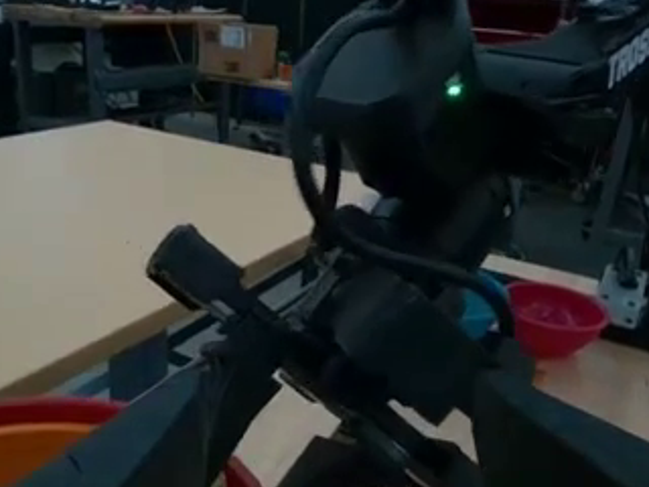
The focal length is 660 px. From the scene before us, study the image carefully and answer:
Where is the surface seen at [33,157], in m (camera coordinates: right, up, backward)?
(-0.536, 0.158, -1.195)

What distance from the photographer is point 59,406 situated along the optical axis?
1.238 ft

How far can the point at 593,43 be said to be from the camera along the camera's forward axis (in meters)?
0.384

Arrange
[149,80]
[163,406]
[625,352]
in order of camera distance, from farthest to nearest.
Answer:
[149,80] → [625,352] → [163,406]

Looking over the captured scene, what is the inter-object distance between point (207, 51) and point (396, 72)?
3292 mm

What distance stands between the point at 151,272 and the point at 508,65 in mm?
194

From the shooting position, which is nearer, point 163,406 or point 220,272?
point 163,406

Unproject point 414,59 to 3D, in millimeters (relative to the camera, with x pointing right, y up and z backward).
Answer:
(34, 68, -253)

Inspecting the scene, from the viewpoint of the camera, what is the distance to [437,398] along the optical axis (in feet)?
0.761

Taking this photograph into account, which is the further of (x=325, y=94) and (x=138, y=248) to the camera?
(x=138, y=248)

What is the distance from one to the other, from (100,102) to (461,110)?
345.3 centimetres

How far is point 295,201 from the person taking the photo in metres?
1.047

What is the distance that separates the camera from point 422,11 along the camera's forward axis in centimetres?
26.8

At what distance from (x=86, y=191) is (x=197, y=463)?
3.291 feet

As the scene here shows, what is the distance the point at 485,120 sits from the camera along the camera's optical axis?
293 mm

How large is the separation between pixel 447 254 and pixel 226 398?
113mm

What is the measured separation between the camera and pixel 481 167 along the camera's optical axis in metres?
0.295

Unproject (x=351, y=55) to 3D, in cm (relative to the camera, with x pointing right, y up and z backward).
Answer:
(1.0, 7.4, -26.5)

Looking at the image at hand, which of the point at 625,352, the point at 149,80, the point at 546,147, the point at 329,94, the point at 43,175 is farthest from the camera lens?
the point at 149,80

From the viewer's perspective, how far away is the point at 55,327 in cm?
62.3

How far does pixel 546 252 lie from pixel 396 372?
3.173 metres

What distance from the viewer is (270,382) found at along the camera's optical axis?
27.6cm
